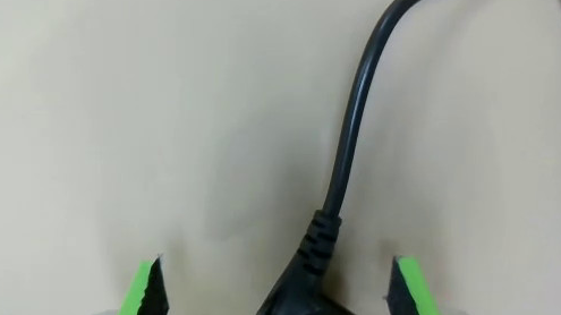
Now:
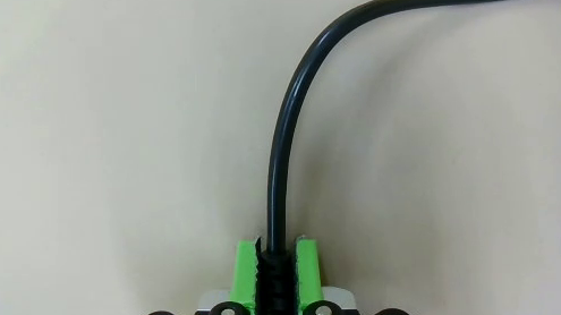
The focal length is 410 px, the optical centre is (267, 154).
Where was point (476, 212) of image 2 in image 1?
[483, 178]
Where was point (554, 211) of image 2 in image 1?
[554, 178]
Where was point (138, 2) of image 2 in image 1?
out of view
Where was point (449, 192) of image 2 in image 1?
[458, 159]
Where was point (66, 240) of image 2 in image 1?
[93, 217]
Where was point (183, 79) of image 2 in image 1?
[211, 58]
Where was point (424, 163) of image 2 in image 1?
[435, 133]
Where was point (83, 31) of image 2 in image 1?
[112, 14]
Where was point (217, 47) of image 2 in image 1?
[243, 28]
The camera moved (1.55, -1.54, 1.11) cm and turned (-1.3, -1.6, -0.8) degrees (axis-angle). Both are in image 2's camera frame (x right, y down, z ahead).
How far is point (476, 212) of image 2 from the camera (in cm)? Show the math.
Match in image 1: (483, 178)
Lens distortion: too large to triangulate
Estimated depth: about 15.3 cm
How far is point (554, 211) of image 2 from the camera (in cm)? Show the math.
Match in image 1: (554, 178)
Lens distortion: too large to triangulate
Estimated depth: about 14.9 cm
